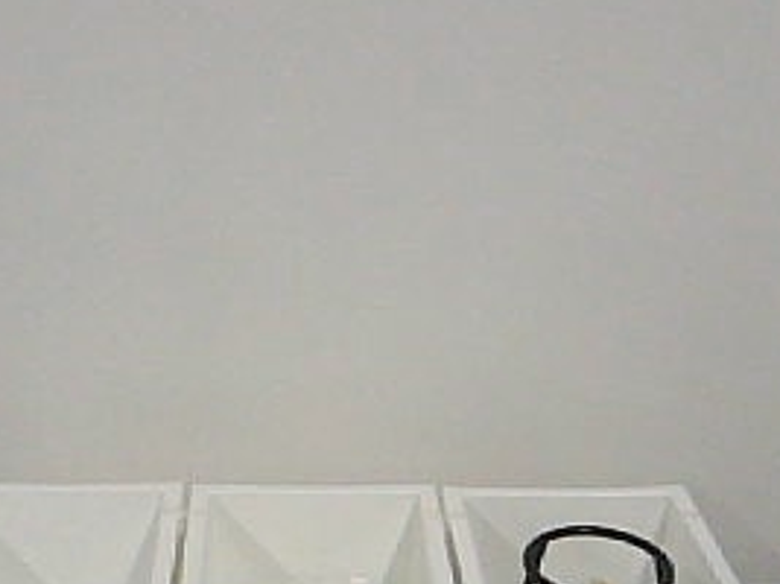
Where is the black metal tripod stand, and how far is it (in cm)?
(533, 562), 89.9 cm
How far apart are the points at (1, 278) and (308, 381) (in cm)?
20.6
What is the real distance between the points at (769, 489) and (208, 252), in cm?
41.0
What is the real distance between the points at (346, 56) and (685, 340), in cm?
28.3
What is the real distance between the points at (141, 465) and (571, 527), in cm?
28.6
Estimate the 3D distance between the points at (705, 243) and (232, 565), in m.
0.360
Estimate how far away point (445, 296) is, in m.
0.917
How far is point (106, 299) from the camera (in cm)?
91.4
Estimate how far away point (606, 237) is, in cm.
89.7
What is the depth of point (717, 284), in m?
0.911
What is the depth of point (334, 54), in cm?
85.5
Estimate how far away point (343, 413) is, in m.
0.949
